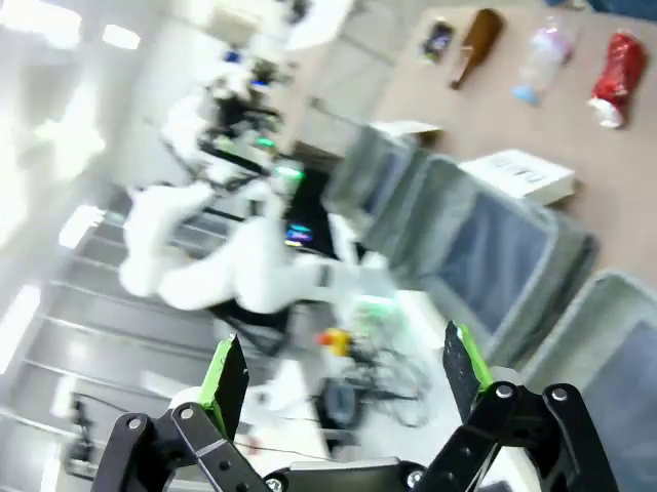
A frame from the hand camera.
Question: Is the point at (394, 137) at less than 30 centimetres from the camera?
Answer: No

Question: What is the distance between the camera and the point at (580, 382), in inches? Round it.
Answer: Its depth is about 13 inches.

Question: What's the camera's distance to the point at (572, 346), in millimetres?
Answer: 324 millimetres or so.

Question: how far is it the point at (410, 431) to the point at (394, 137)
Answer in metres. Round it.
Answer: About 0.60 metres apart.

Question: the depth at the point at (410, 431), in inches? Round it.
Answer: Somewhere near 26 inches.

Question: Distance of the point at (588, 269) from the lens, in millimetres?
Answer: Somewhere near 382 millimetres.

